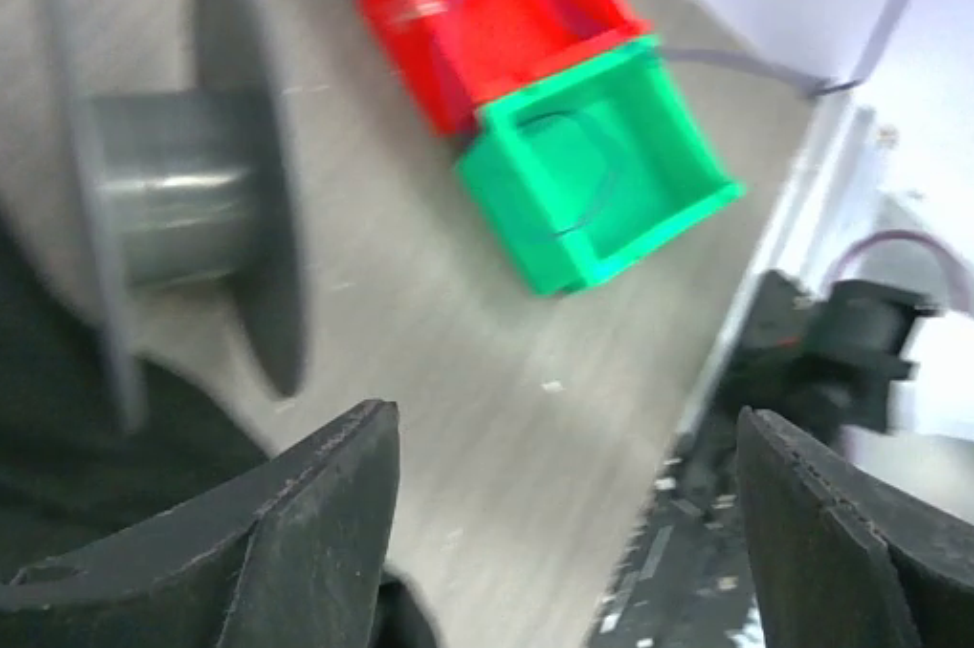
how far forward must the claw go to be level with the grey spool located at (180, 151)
about 0.174 m
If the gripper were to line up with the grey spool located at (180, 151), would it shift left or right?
left
